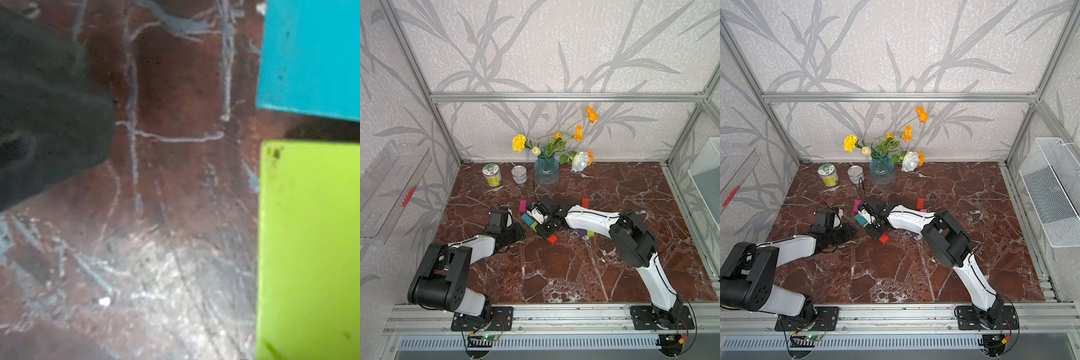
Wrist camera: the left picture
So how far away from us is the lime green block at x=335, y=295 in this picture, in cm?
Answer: Approximately 8.2 cm
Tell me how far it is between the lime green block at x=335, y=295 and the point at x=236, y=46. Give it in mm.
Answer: Approximately 55 mm
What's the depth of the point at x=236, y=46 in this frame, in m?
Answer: Approximately 0.102 m
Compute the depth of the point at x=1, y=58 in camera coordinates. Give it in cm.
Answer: Approximately 8.4 cm
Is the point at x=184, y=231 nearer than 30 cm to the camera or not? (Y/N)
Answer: Y
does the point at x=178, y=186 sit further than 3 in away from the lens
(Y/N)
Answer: Y
